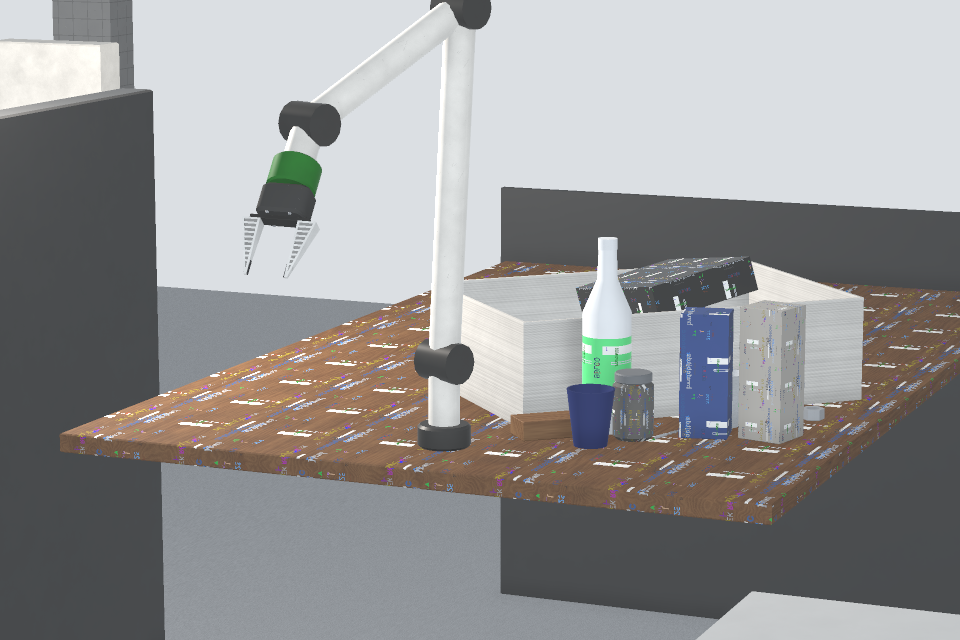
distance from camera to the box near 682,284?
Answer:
4.36 metres
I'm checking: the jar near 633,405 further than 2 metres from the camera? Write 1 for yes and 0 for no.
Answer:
1
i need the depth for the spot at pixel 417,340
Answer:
4.97 metres
